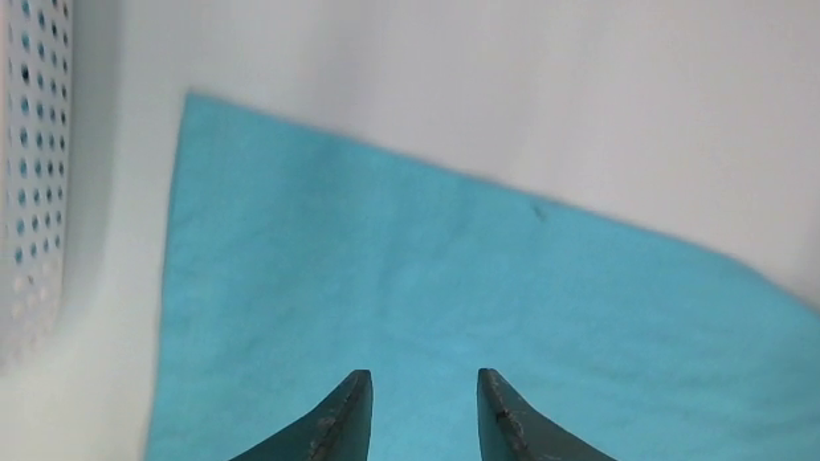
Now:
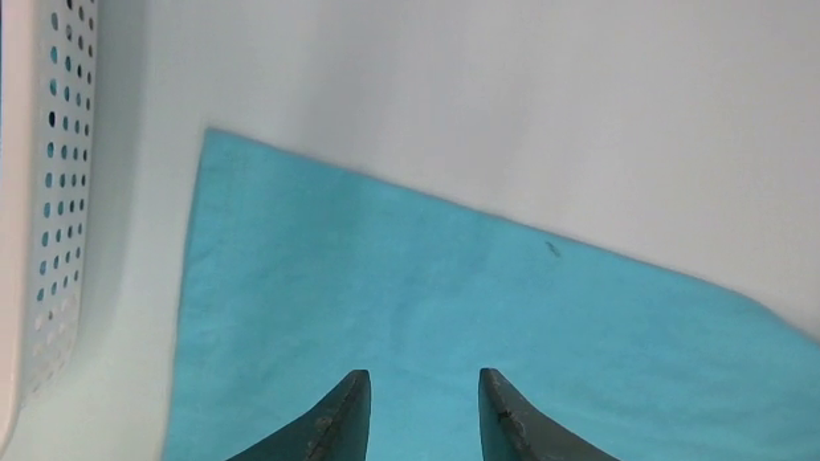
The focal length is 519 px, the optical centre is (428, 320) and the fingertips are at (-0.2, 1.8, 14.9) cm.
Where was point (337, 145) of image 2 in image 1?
[321, 109]
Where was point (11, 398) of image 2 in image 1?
out of view
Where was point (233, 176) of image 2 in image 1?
[215, 139]
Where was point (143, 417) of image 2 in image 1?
[130, 387]
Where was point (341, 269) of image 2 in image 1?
[325, 234]
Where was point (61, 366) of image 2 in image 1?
[44, 332]
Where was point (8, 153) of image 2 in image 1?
out of view
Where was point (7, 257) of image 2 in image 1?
out of view
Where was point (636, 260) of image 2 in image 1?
[623, 223]
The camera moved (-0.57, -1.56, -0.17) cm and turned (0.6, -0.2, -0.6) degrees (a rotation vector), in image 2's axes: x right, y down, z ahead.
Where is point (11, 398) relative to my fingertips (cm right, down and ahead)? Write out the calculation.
In image 1: out of view, so can't triangulate
Depth ≈ 19.1 cm
Right of the camera ≈ -15.6 cm
Down from the camera ≈ 2.9 cm
From the fingertips = (right, down, depth) - fingertips = (-15.6, 2.9, 19.1) - (-0.2, 1.8, 14.9) = (-15.4, 1.1, 4.2) cm
If I closed now, would that point be between the fingertips? no
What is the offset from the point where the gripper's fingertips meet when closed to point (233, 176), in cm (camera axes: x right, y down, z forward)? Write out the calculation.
In image 1: (215, 139)
Lens distortion: small
Without the rotation = (215, 139) rotated by (-0.6, 0.2, 0.6) degrees = (220, 143)
Shift in y = 143 - 176 = -33 px
Pixels from centre = 143 - 320 = -177 px
Depth = (focal length * move down - pixels from centre * move ahead) / shift = (519 * (-1.56) - (-177) * (-0.17)) / (-33) = (-809.64 - 30.09) / (-33) = -839.73 / (-33) = 25.4 cm
Right of the camera ≈ -9.7 cm
Down from the camera ≈ -7.2 cm
From the fingertips = (right, down, depth) - fingertips = (-9.7, -7.2, 25.4) - (-0.2, 1.8, 14.9) = (-9.5, -9.0, 10.5) cm
If I closed now, would that point be between the fingertips? no
